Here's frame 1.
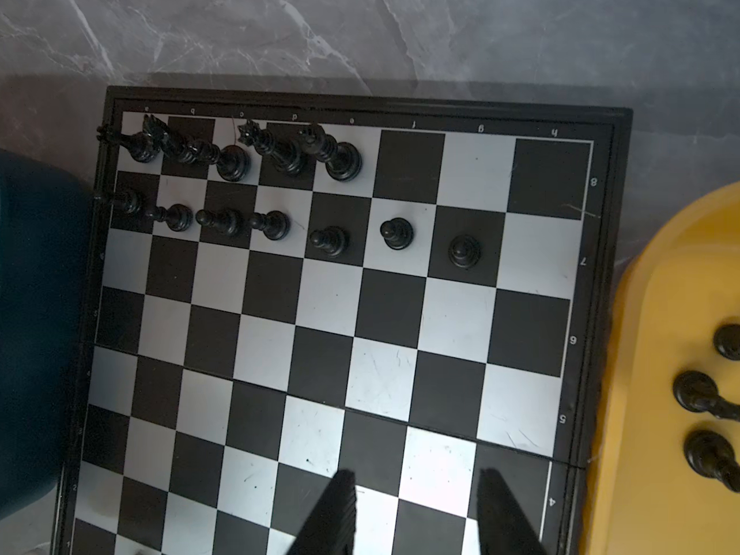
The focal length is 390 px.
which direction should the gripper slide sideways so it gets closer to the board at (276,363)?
left
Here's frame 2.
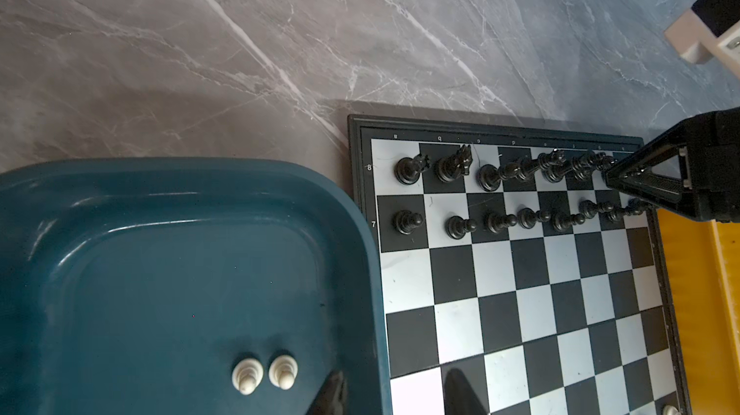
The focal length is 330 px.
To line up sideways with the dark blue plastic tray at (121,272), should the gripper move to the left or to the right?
left
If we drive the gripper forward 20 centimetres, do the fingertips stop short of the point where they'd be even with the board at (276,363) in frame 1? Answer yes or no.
no
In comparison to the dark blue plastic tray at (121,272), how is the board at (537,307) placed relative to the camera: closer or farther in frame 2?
farther
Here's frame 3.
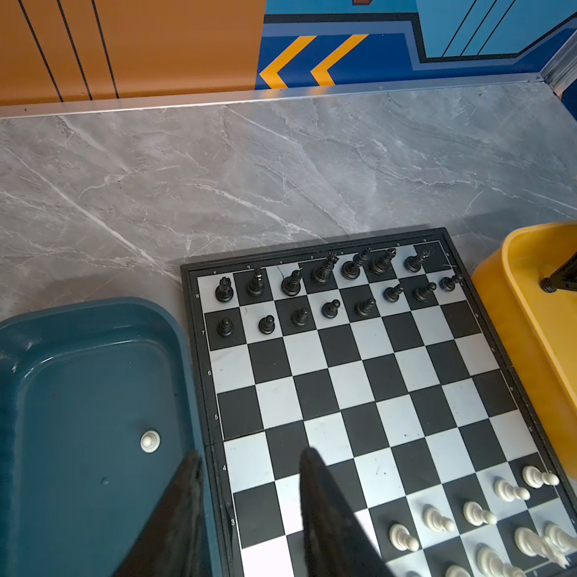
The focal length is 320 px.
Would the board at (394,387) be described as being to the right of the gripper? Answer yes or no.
yes
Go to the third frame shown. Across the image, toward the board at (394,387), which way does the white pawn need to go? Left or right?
left
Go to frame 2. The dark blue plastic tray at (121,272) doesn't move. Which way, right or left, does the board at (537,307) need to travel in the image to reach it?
left
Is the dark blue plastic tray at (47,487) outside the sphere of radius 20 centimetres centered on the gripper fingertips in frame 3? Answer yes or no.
yes
